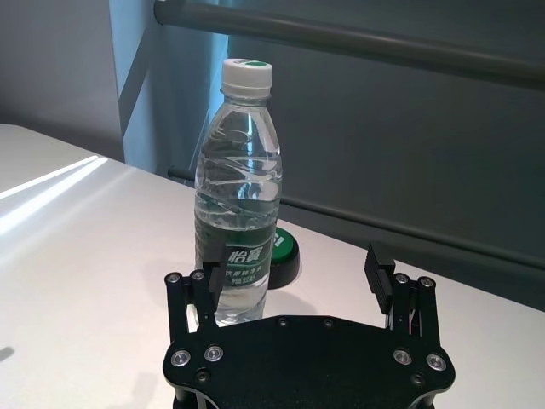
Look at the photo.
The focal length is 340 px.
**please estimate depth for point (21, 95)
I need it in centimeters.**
62.5

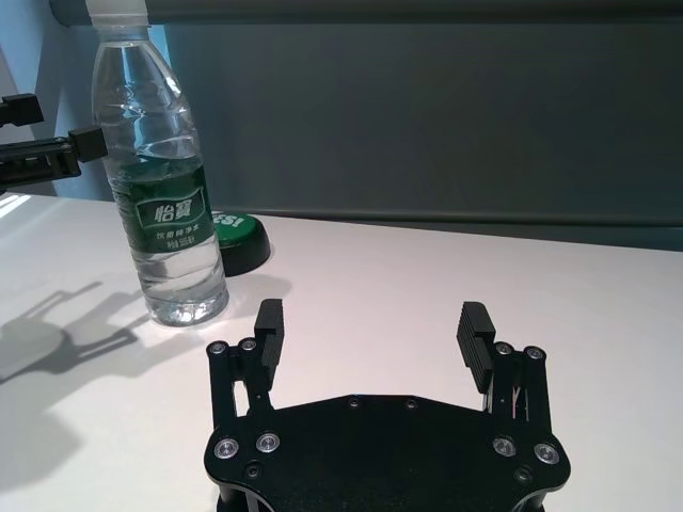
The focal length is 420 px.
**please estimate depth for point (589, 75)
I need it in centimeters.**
64.8

